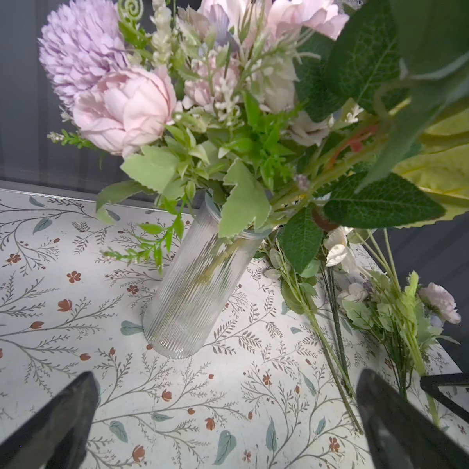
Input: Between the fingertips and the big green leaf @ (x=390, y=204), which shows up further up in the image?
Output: The big green leaf @ (x=390, y=204).
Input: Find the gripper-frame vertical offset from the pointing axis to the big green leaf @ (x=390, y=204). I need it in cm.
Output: 4.2 cm up.
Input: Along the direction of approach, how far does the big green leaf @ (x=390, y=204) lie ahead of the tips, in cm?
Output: 5.9 cm.
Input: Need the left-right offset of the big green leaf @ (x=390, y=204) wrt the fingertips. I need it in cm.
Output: 8.2 cm right.
